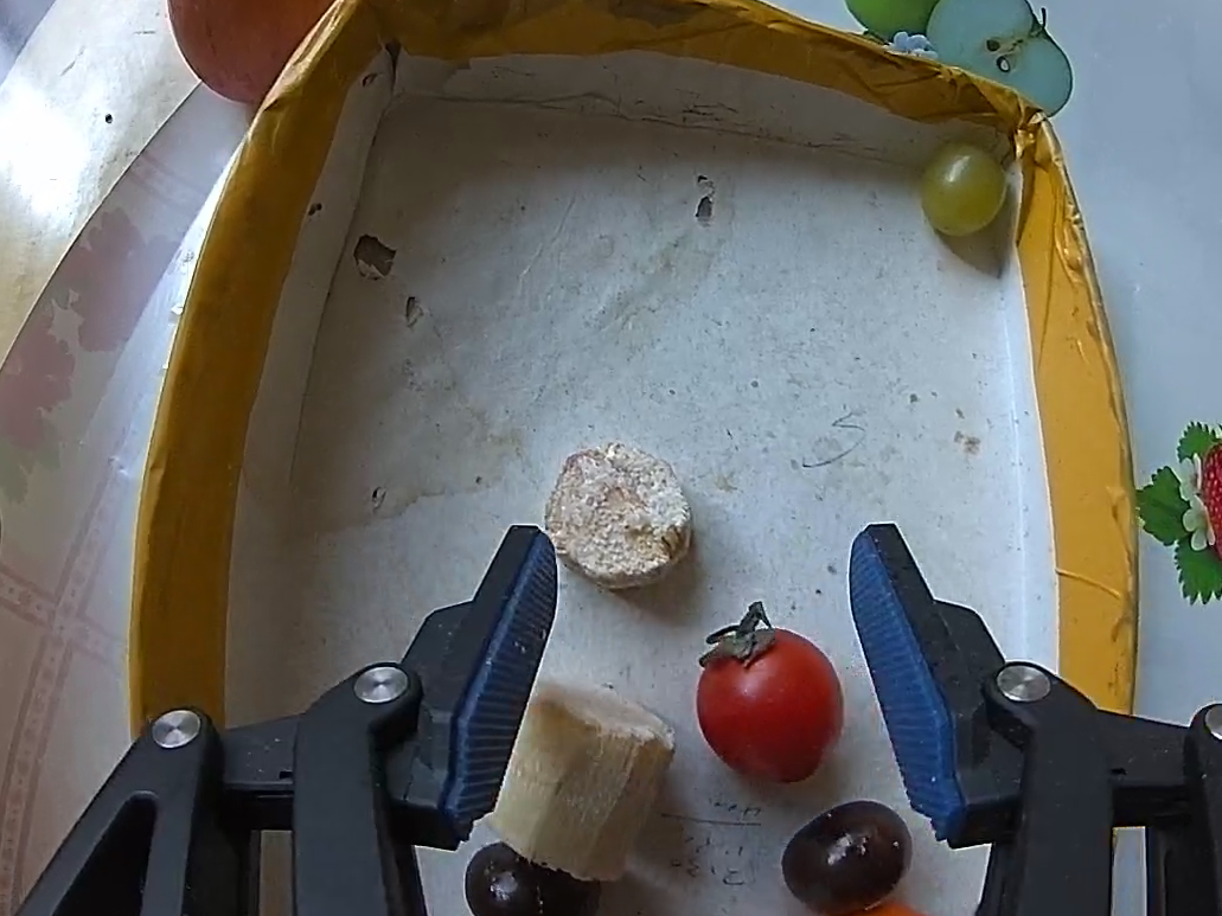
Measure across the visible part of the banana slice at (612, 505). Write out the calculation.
Actual span ≈ 3.1 cm
Edges: (585, 449), (651, 582)
Apparent span = √((651 - 585)² + (582 - 449)²) = 148 px
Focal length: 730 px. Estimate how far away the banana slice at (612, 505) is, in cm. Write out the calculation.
Depth = focal length × actual span / apparent span = 730 × 3.1 / 148 = 15.3 cm
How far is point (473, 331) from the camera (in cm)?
16.6
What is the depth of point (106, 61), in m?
0.216
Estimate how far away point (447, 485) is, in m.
0.154
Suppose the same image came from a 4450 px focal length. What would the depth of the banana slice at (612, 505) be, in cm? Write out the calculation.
Depth = focal length × actual span / apparent span = 4450 × 3.1 / 148 = 93.2 cm
